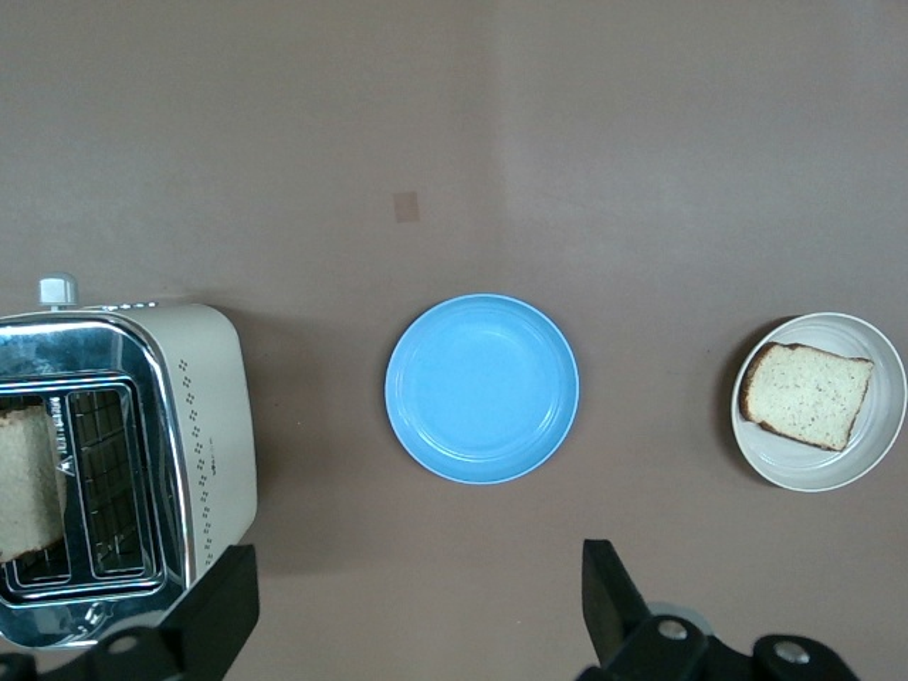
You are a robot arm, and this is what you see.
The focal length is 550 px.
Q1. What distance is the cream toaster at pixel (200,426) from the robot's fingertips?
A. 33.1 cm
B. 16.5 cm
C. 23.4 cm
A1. A

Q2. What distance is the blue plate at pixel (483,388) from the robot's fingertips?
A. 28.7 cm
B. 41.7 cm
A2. B

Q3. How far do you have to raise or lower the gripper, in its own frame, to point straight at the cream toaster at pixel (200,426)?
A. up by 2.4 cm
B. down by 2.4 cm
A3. B

